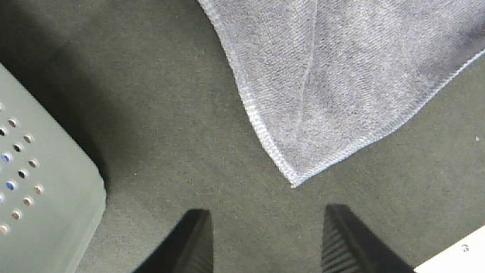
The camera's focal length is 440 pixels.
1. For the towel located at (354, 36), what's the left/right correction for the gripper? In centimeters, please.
right by 5.1 cm
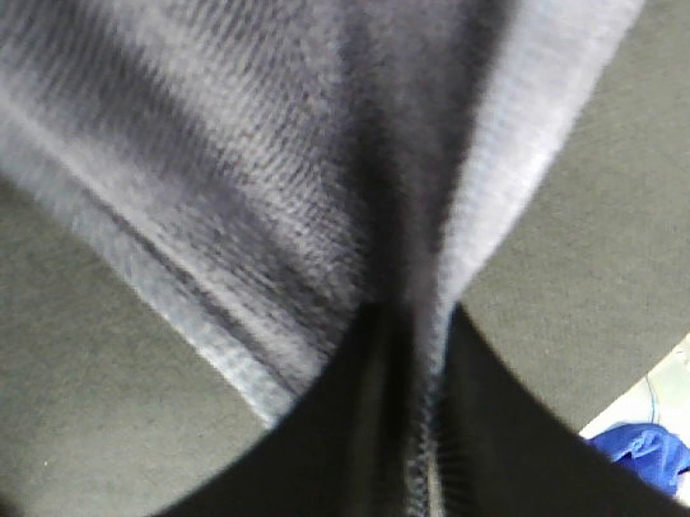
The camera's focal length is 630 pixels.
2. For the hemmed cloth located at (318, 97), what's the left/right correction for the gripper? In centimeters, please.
left by 1.5 cm
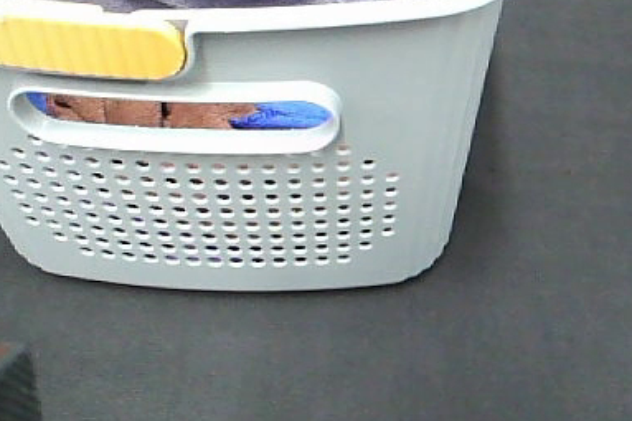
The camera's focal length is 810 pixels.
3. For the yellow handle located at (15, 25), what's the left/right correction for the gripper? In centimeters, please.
left by 10.7 cm
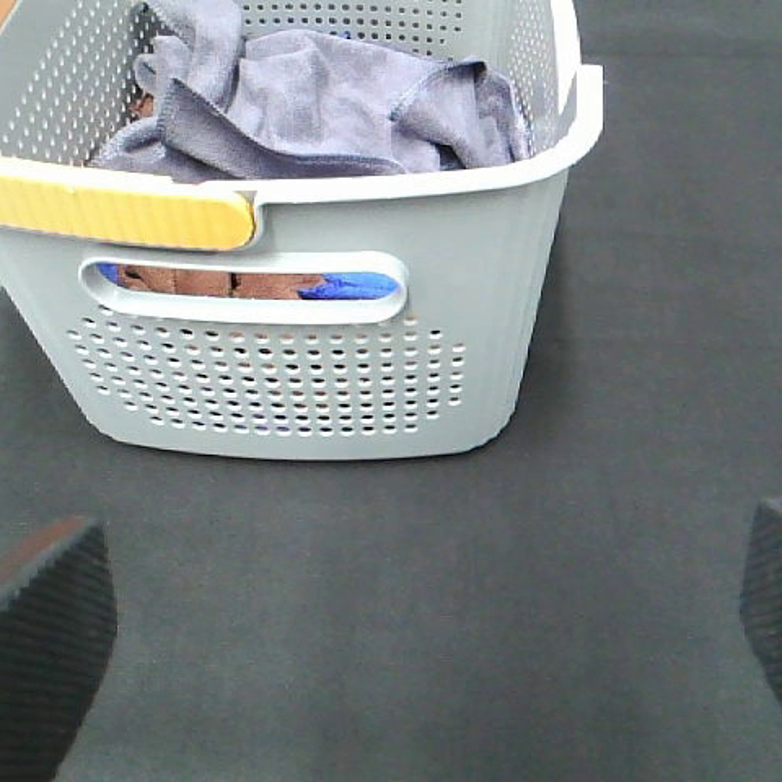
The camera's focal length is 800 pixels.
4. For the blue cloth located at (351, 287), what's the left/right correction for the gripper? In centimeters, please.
left by 3.2 cm
